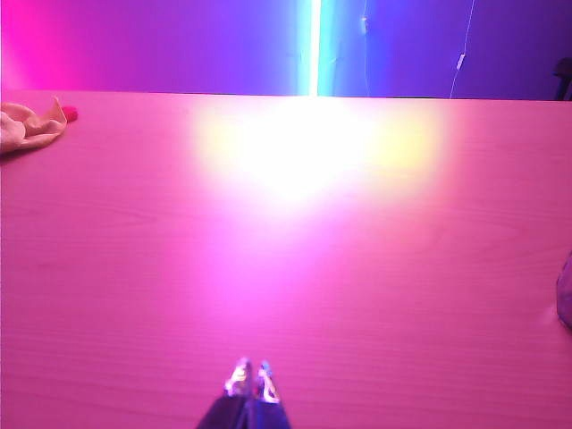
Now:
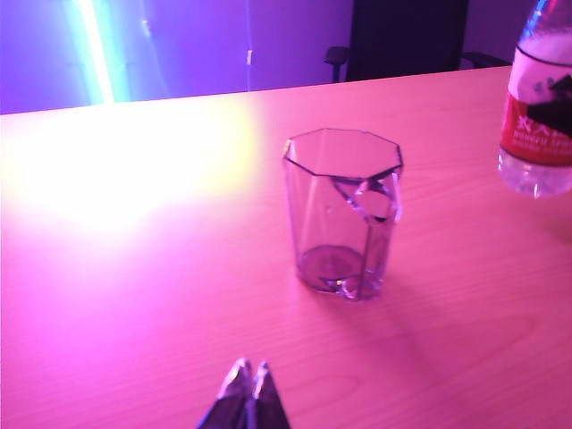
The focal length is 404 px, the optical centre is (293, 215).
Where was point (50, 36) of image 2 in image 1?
[279, 28]
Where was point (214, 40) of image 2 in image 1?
[427, 42]
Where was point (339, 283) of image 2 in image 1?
out of view
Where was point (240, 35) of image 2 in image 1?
[457, 38]
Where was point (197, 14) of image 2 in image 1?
[417, 15]
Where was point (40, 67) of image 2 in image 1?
[265, 55]
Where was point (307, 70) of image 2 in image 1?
[524, 81]
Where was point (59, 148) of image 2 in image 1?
[299, 132]
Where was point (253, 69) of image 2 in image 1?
[461, 75]
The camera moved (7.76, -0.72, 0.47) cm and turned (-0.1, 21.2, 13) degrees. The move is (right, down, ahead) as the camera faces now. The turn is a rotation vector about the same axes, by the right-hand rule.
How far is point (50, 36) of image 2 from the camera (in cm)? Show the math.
In image 1: (279, 28)
Lens distortion: small
Corrected for the turn = (279, 28) rotated by (0.1, -21.2, -13) degrees = (72, 34)
Parallax in x = 72 - 50 = 22 px
Pixels from centre = 72 - 293 = -221 px
Depth = (focal length * move right - pixels from centre * move ahead) / parallax = (404 * 7.76 - (-221) * 0.47) / 22 = (3135.04 - (-103.87)) / 22 = 3238.91 / 22 = 147.2 cm
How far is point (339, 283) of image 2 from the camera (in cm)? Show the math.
In image 1: out of view, so can't triangulate
Depth: about 28.7 cm
